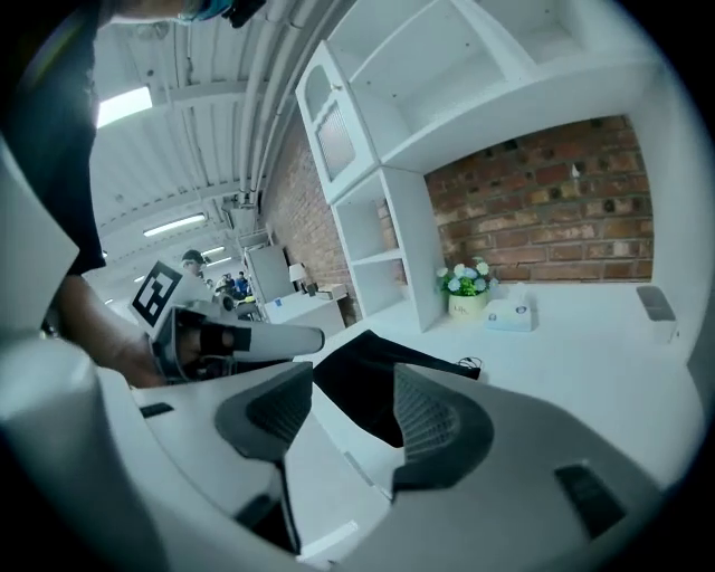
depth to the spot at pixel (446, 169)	521 mm
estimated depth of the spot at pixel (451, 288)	462 mm
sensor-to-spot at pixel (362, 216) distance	696 mm
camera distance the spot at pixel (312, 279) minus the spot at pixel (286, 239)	-334 mm
